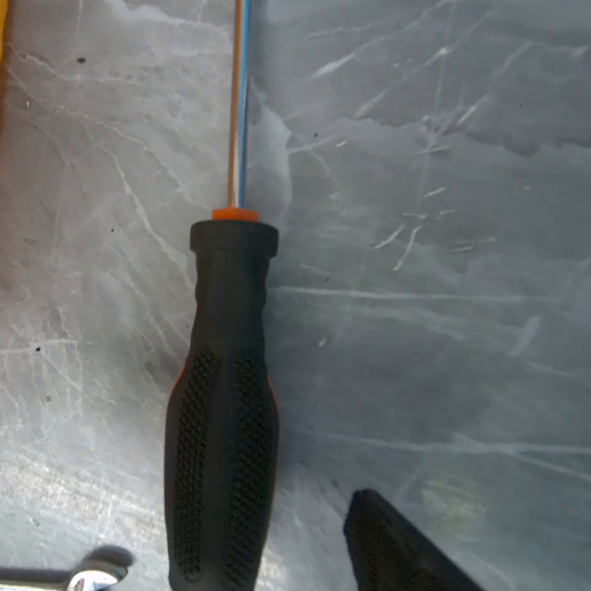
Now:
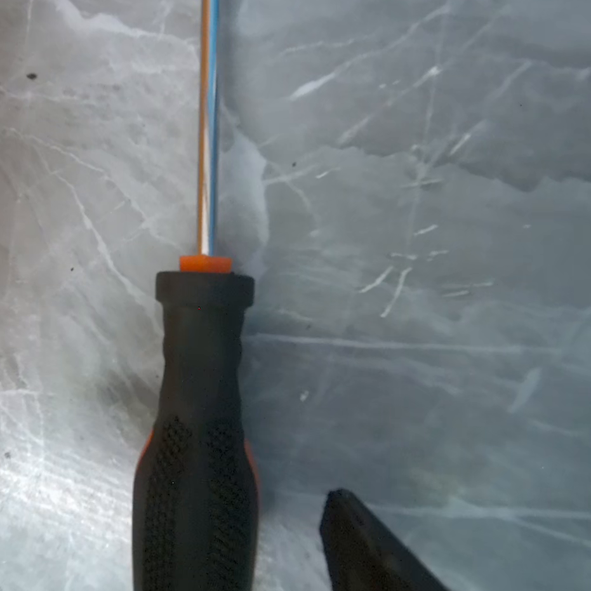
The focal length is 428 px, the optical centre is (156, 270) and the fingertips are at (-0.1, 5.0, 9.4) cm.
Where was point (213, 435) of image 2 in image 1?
[240, 363]
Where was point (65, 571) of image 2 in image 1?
[98, 505]
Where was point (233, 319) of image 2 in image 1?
[259, 263]
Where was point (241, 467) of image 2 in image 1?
[265, 396]
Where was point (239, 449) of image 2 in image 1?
[263, 380]
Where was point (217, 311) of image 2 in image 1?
[246, 253]
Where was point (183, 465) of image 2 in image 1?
[213, 389]
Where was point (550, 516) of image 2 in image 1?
[548, 451]
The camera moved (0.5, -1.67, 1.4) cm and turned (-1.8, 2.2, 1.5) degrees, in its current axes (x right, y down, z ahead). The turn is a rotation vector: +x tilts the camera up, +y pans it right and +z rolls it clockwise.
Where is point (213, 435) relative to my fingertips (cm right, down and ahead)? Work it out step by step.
In image 1: (240, 363)
Lens distortion: small
With the camera's turn undone = (240, 363) rotated by (1.8, -2.2, -1.5) degrees = (225, 346)
Parallax in y = 346 − 435 = -89 px
Pixels from centre = 346 − 270 = 76 px
Depth = (focal length × move down − pixels from centre × move ahead) ÷ parallax = (428 × (-1.67) − 76 × 1.4) ÷ (-89) = (-714.76 − 106.4) ÷ (-89) = -821.16 ÷ (-89) = 9.2 cm
Right of the camera ≈ 1.2 cm
Down from the camera ≈ 3.3 cm
Offset = (right, down, depth) − fingertips = (1.2, 3.3, 9.2) − (-0.1, 5.0, 9.4) = (1.3, -1.7, -0.2) cm
Is that point where the fingertips would close? maybe
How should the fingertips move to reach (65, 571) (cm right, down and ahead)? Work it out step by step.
In image 1: (98, 505)
Lens distortion: small
With the camera's turn undone = (98, 505) rotated by (1.8, -2.2, -1.5) degrees = (88, 491)
Parallax in y = 491 − 571 = -80 px
Pixels from centre = 491 − 270 = 221 px
Depth = (focal length × move down − pixels from centre × move ahead) ÷ parallax = (428 × (-1.67) − 221 × 1.4) ÷ (-80) = (-714.76 − 309.4) ÷ (-80) = -1024.16 ÷ (-80) = 12.8 cm
Right of the camera ≈ -2.7 cm
Down from the camera ≈ 8.5 cm
Offset = (right, down, depth) − fingertips = (-2.7, 8.5, 12.8) − (-0.1, 5.0, 9.4) = (-2.6, 3.5, 3.4) cm
Is that point where the fingertips would close? no
